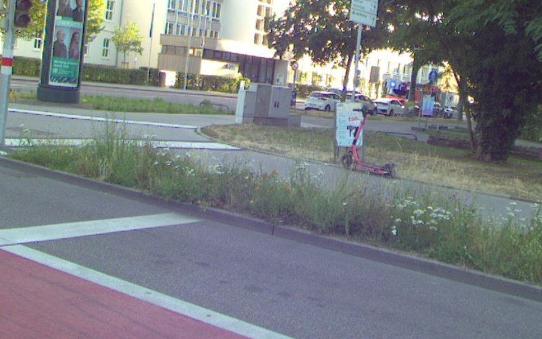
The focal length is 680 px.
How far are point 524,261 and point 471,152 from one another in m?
18.3

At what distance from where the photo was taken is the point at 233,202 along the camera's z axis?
346 inches

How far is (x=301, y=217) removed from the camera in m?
8.42

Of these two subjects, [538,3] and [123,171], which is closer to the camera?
[123,171]

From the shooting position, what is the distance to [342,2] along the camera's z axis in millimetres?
35846

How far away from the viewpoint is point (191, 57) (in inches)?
2531

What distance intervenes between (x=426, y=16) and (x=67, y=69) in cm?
1261

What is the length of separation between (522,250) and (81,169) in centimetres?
630

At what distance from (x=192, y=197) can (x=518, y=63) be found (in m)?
13.6

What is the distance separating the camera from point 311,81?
77925 millimetres

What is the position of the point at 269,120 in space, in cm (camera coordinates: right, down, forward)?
(-5, -168, 2376)

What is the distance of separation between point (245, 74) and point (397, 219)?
67.2 meters

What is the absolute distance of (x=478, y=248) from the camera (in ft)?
24.6

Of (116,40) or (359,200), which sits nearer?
(359,200)

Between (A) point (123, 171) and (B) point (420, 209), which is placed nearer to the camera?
(B) point (420, 209)

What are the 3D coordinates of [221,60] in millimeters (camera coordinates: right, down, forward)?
(-4931, -10384, 65855)

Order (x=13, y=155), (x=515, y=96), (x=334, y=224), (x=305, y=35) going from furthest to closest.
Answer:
(x=305, y=35), (x=515, y=96), (x=13, y=155), (x=334, y=224)

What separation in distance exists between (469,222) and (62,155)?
6.38 meters

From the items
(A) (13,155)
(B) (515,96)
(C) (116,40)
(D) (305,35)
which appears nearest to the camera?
(A) (13,155)

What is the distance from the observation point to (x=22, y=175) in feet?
33.7

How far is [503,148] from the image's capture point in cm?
2085

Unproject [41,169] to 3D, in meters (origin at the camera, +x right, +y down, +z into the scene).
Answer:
(-3.51, 0.00, 10.28)

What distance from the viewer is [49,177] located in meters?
10.2
